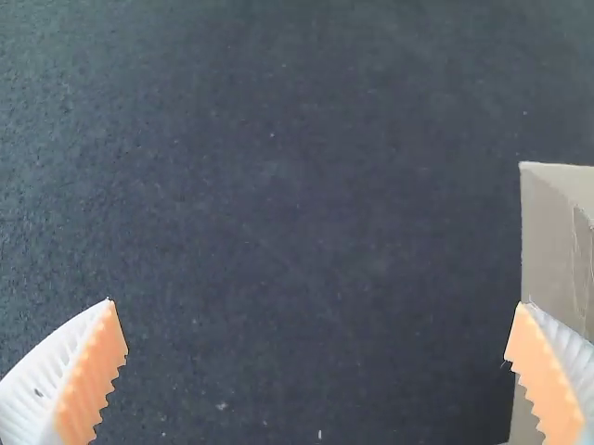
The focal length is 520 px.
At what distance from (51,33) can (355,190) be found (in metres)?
0.257

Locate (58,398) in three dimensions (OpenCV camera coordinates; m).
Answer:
(-0.054, 0.034, 0.087)

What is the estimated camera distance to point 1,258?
0.249m

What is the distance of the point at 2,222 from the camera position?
0.256 meters

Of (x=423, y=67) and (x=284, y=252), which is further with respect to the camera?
(x=423, y=67)

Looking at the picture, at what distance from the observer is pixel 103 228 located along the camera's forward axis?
267 mm

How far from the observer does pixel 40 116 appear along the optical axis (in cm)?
28.4

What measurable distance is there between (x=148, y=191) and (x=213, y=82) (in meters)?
0.084

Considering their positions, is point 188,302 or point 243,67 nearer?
point 188,302

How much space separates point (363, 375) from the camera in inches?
10.35

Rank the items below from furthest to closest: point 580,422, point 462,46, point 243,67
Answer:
point 462,46, point 243,67, point 580,422

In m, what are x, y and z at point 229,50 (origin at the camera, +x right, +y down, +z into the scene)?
(-0.061, -0.122, 0.321)

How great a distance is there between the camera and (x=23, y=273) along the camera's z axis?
24.9 centimetres

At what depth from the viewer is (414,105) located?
328mm

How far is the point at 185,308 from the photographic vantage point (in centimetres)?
26.0

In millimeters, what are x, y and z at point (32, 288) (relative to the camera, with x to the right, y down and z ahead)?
(-164, 33, 247)

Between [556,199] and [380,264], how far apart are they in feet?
0.405

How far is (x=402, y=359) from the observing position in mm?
269

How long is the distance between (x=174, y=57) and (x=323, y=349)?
0.211 m

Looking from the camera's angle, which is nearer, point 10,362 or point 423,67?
point 10,362

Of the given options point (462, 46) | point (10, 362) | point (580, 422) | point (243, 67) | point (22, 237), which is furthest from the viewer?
point (462, 46)

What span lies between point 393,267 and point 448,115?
117mm

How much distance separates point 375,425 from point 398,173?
5.87 inches
